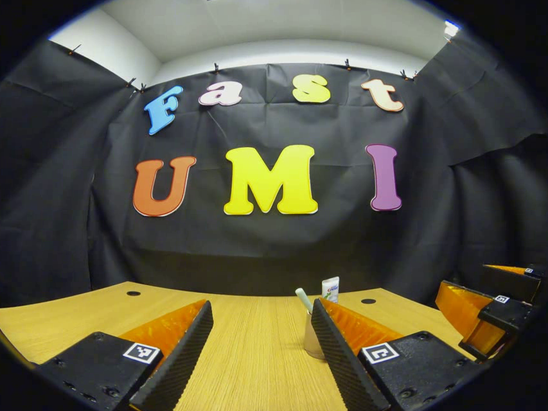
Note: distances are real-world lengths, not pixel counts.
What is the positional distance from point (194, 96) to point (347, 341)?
3.175ft

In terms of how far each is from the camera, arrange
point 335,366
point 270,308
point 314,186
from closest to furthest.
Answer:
1. point 335,366
2. point 270,308
3. point 314,186

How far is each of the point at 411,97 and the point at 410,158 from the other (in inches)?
11.86

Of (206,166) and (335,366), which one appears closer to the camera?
(335,366)

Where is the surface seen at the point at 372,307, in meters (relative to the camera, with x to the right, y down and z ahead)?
(0.269, 0.304, 0.440)

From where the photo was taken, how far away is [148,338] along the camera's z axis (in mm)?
72

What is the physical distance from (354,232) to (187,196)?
567mm

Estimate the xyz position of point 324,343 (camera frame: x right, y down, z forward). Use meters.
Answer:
(0.034, 0.099, 0.100)

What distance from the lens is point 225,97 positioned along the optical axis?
2.330 feet

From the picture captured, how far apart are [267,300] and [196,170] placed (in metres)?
0.543

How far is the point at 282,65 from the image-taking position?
2.246 ft

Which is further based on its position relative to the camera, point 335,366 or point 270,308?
point 270,308

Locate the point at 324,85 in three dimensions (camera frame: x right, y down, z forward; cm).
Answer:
(19.6, -52.9, 64.9)

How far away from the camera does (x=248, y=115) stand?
671 millimetres

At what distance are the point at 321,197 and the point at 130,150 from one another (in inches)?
30.43

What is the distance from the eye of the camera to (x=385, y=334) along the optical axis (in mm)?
78

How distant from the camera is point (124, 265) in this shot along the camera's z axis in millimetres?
609

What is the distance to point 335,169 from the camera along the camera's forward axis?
0.638 metres

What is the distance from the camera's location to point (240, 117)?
2.218ft

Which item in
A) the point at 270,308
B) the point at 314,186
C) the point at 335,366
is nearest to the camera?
the point at 335,366

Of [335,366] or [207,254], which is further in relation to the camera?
[207,254]

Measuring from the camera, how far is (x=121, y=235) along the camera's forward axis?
2.043ft

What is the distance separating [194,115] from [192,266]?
0.648 m
